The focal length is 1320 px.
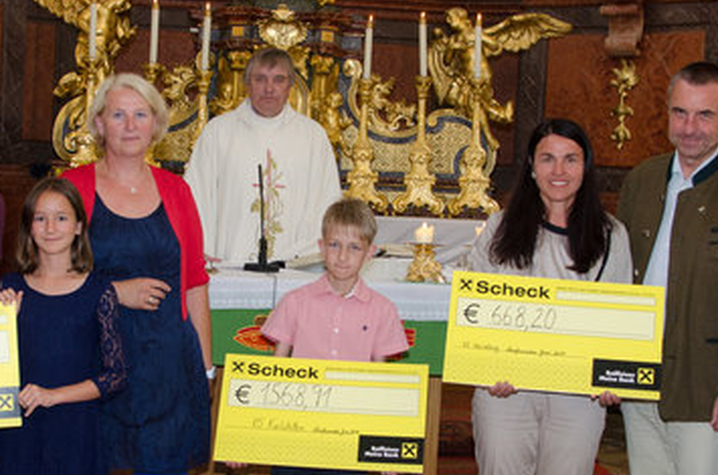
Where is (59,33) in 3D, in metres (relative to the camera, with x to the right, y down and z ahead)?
(-2.25, -1.54, 9.85)

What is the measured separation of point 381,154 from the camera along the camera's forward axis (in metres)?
8.18

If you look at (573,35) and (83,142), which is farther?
(573,35)

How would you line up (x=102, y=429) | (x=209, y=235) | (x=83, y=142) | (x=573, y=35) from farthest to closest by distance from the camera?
(x=573, y=35)
(x=83, y=142)
(x=209, y=235)
(x=102, y=429)

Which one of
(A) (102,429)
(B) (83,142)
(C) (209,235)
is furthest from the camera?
(B) (83,142)

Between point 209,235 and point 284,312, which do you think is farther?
point 209,235

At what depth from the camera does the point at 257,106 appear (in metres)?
5.64

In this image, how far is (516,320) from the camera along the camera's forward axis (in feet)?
13.4

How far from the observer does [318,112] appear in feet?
25.8

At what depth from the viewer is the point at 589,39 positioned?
30.4 ft

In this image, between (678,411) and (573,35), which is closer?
(678,411)

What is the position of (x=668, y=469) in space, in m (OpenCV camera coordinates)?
(0.97, 0.73, 4.22)

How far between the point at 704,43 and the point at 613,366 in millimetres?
5258

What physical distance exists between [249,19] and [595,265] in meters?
4.13

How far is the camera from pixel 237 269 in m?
5.45

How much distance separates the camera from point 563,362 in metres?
4.06

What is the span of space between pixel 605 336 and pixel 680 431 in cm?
38

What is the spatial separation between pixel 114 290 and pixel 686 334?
174cm

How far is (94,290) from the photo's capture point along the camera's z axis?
3.83 metres

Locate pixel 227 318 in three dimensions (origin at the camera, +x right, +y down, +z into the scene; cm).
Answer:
(-51, 31, 506)

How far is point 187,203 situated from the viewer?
164 inches

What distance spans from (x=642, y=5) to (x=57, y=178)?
5.94 meters

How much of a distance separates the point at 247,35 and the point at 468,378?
4.18 metres
